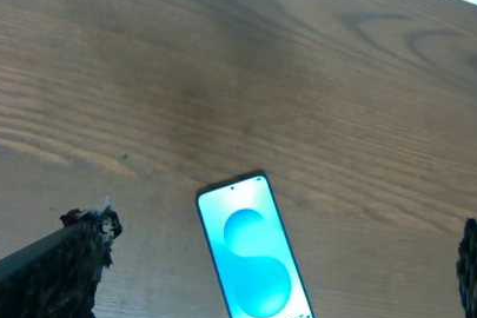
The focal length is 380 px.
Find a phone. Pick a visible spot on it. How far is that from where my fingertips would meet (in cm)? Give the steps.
Where the fingertips would meet: at (284, 246), depth: about 9.5 cm
Phone: at (242, 222), depth: about 37.6 cm
Forward = object depth - fingertip depth = 37.6 - 9.5 = 28.1 cm
Right of the fingertips: about -4.4 cm
Down from the fingertips: about 7.5 cm
Straight-line distance = sqrt(forward^2 + right^2 + down^2) = sqrt(28.1^2 + (-4.4)^2 + 7.5^2) = 29.4 cm
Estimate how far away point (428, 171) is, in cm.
47.1
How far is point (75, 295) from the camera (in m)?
0.09
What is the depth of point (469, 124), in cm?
51.5
